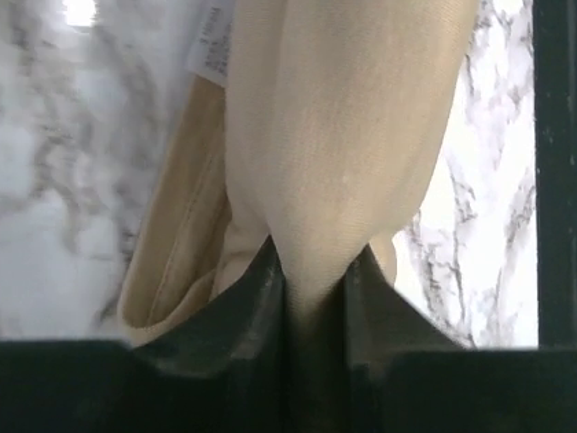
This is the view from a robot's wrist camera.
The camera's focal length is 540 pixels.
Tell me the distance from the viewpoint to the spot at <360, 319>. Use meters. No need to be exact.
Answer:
0.09
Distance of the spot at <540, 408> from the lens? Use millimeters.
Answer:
30
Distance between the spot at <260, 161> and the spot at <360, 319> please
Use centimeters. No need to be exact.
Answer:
5
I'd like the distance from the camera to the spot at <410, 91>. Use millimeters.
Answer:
114
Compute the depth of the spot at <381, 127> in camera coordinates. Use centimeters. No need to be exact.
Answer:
11
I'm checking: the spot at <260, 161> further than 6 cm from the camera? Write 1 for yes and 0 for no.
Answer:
1
